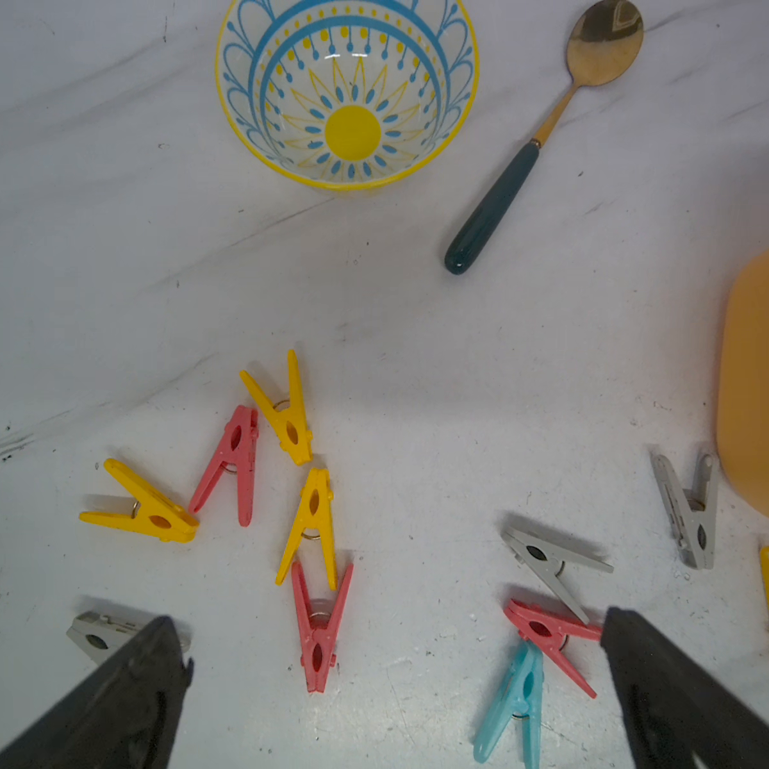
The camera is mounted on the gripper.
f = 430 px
[request] Splitting the picture with one vertical line so the red clothespin at (321, 631) and the dark green handle at (496, 207) land on different sides, which side gets the red clothespin at (321, 631): right or left?
[reply] left
[request] If you're looking at the dark green handle at (496, 207) in the image and want to look at the red clothespin at (321, 631) next, which way do you shift your gaze, right or left?
[reply] left
